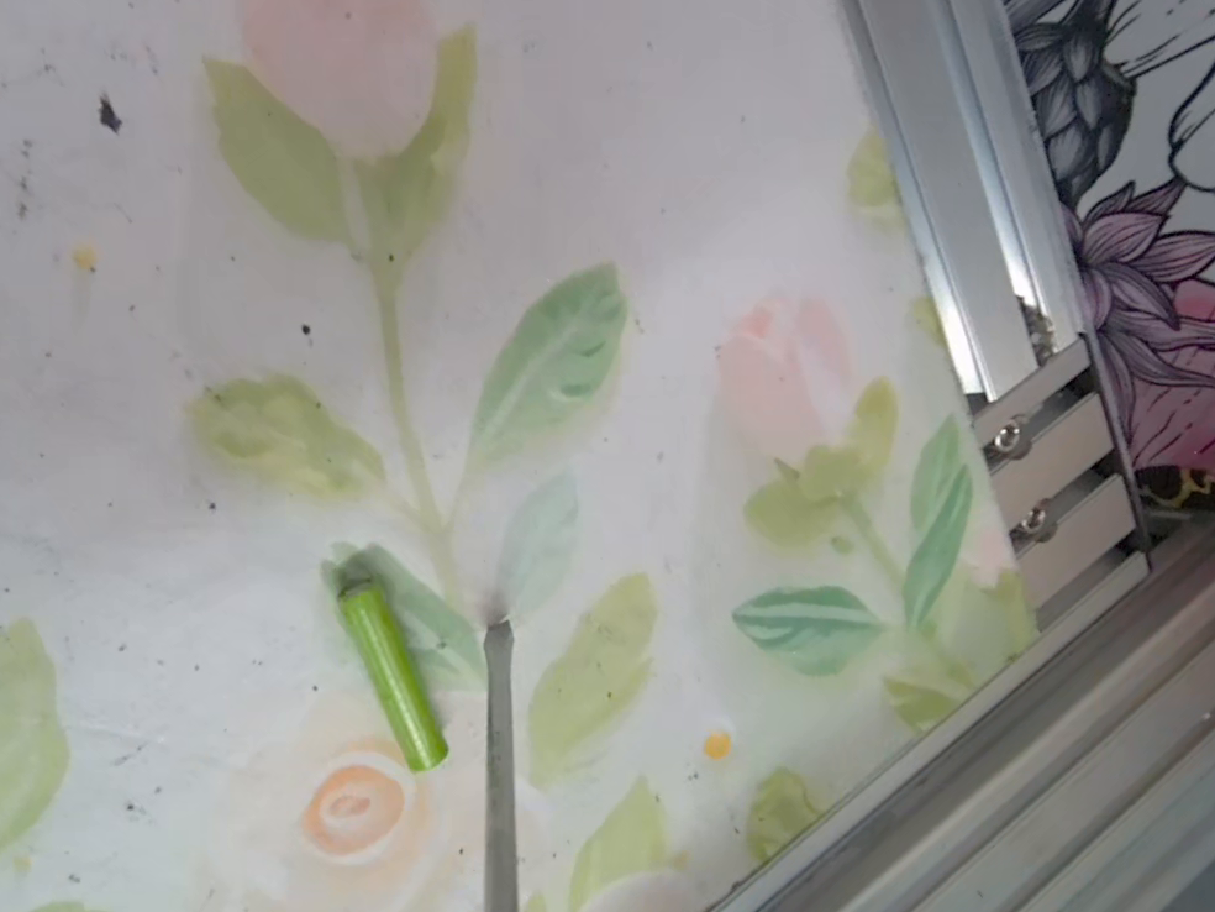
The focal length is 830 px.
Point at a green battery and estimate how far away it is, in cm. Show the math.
Location: (363, 604)
Edge pixels: (351, 579), (434, 765)
Span in the image = √((434 - 351)² + (765 - 579)²) = 204 px
Actual span ≈ 4.6 cm
Depth = focal length × actual span / span in the image = 830 × 4.6 / 204 = 18.7 cm
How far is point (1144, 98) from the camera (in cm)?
25.6
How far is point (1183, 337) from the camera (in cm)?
28.3
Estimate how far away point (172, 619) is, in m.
0.18
